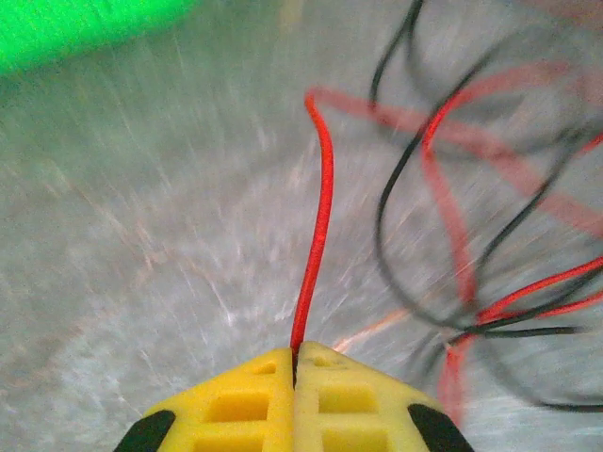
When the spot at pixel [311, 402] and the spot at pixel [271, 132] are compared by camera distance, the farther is the spot at pixel [271, 132].
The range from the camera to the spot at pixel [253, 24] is 19.8 cm.
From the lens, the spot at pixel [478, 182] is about 18.1 cm away.
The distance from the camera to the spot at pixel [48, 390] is 20.0 cm.
